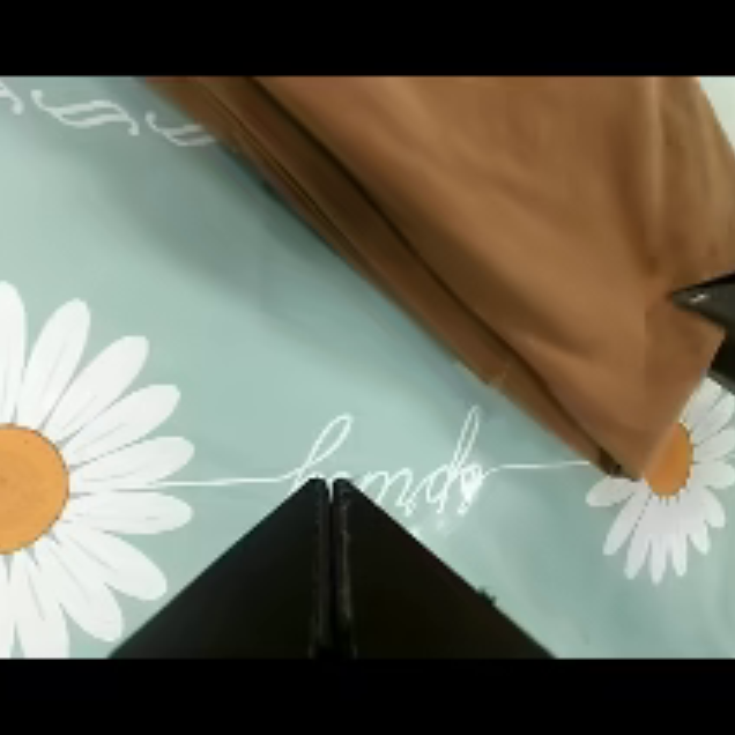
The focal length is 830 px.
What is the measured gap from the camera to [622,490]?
0.404m

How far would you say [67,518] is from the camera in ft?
0.835

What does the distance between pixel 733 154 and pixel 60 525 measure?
1.210 ft

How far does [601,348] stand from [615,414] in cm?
3.2

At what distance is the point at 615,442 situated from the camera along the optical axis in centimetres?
38.0

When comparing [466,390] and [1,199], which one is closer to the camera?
[1,199]

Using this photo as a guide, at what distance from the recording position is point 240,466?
0.288 meters

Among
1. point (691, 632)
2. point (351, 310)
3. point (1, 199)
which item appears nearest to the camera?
point (1, 199)

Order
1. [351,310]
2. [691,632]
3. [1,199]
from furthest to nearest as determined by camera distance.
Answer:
[691,632], [351,310], [1,199]

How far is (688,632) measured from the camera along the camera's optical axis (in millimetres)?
438

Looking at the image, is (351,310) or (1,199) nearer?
(1,199)

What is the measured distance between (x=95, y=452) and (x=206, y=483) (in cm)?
4.0

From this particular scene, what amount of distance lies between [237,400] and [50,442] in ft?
0.210

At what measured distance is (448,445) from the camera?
0.341m

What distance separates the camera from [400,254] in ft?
1.064

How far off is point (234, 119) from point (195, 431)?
107 mm

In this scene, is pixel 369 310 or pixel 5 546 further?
pixel 369 310

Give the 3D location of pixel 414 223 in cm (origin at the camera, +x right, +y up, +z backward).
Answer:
(1.8, 5.5, -31.9)

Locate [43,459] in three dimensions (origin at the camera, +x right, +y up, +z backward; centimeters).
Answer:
(-9.9, -2.8, -25.0)

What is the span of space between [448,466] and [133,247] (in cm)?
15.4

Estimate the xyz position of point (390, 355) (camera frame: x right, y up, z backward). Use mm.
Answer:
(9, 5, -323)

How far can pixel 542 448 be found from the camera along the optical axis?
372mm

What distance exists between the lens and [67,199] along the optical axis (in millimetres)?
252
